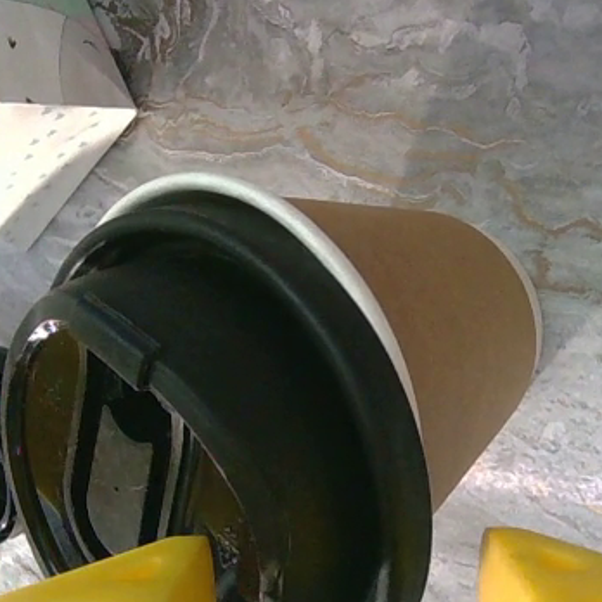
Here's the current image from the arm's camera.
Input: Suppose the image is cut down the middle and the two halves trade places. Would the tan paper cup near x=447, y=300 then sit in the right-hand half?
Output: no
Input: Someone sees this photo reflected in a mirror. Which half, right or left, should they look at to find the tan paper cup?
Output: left
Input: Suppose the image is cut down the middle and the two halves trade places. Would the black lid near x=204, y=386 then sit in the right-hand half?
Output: yes
